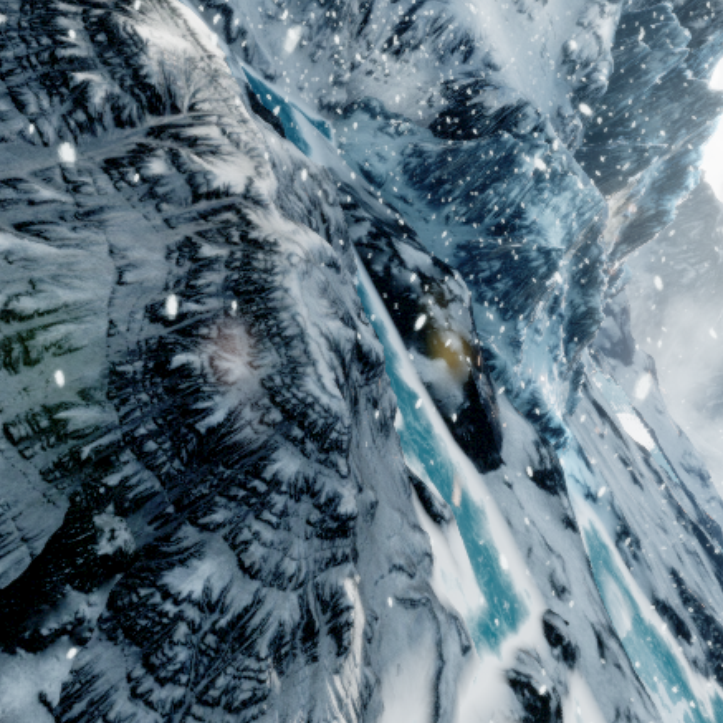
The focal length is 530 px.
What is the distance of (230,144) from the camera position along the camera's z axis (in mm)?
5982

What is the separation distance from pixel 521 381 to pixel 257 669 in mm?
12719

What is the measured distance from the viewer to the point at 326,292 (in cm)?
584

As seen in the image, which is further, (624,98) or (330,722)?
(624,98)

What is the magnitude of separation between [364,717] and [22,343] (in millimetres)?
4231

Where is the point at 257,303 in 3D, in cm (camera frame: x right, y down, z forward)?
(-91, -51, 463)

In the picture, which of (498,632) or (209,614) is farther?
(498,632)

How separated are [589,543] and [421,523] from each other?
9.25 metres

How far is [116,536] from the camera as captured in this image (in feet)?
11.2

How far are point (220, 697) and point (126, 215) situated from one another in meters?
3.88

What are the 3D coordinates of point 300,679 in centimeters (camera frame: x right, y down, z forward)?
(-47, 244, 411)

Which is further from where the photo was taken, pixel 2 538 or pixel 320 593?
pixel 320 593

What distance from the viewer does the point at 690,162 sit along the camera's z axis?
32.5m

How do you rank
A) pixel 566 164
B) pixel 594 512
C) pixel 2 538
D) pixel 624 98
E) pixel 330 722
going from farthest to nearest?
pixel 624 98 > pixel 566 164 > pixel 594 512 > pixel 330 722 > pixel 2 538

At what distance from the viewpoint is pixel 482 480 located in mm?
10294

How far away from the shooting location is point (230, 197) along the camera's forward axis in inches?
216

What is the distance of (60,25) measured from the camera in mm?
5027

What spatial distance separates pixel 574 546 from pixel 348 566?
885cm

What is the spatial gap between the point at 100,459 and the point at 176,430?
511mm

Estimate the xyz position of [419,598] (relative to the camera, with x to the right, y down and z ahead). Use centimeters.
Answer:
(68, 279, 628)

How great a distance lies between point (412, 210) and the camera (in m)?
16.0

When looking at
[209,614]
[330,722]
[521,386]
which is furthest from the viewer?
[521,386]

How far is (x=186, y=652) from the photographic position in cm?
340
